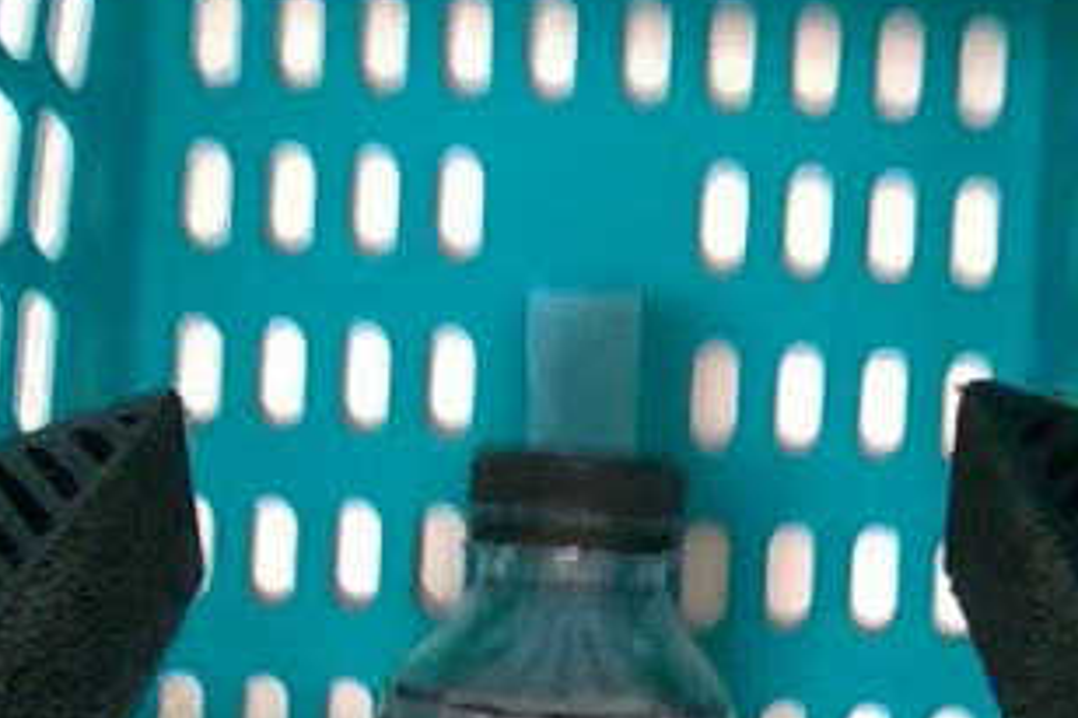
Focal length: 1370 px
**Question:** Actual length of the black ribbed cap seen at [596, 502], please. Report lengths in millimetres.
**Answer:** 39 millimetres

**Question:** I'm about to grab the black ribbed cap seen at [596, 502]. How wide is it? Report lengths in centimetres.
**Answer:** 1.6 centimetres

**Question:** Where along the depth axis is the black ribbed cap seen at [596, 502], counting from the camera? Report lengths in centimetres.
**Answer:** 24.8 centimetres

